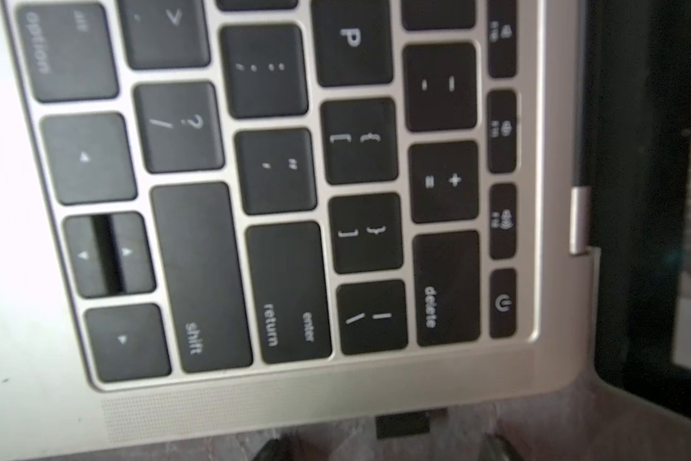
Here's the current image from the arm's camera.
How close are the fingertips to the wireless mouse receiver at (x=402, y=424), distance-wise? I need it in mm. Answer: 11 mm.
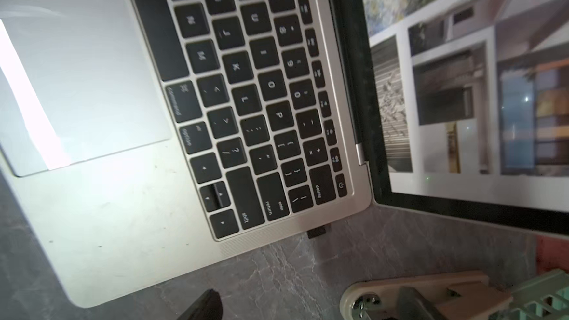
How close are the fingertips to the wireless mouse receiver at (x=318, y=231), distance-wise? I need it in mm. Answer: 80 mm.
